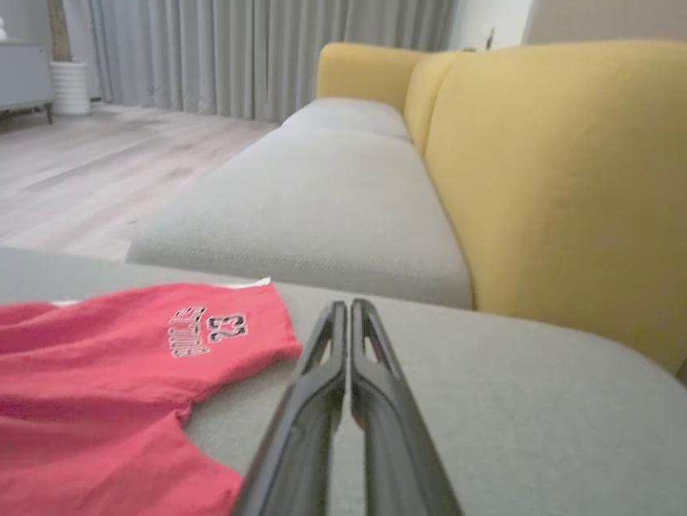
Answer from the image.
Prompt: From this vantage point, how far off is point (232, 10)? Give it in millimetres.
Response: around 3289 millimetres

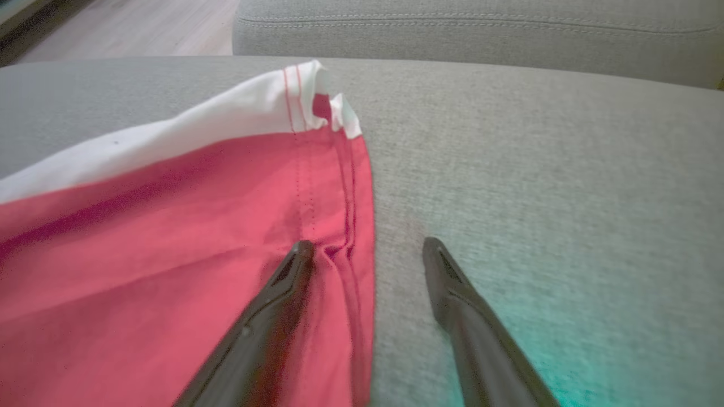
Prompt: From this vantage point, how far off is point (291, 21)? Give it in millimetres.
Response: around 319 millimetres

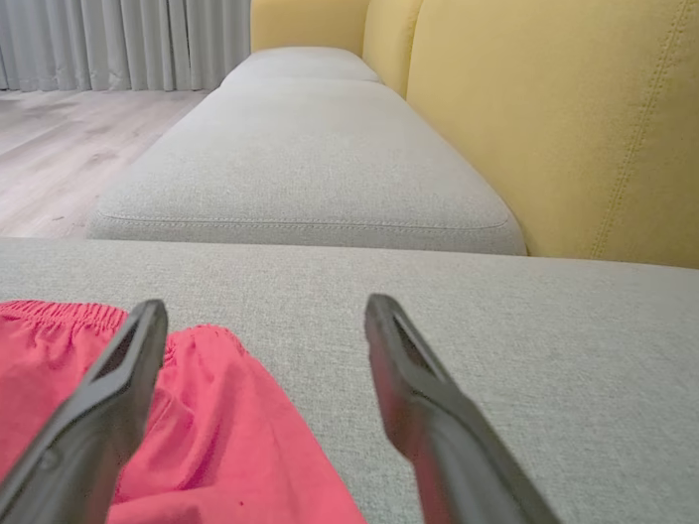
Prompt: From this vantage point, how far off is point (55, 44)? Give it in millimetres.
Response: around 3217 millimetres

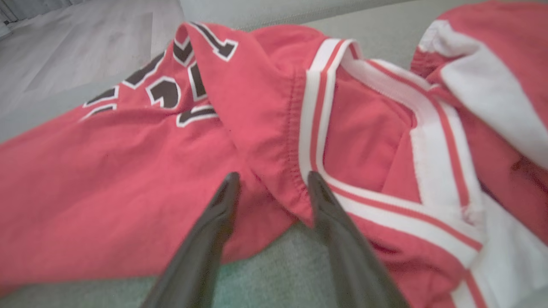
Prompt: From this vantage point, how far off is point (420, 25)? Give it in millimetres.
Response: around 297 millimetres

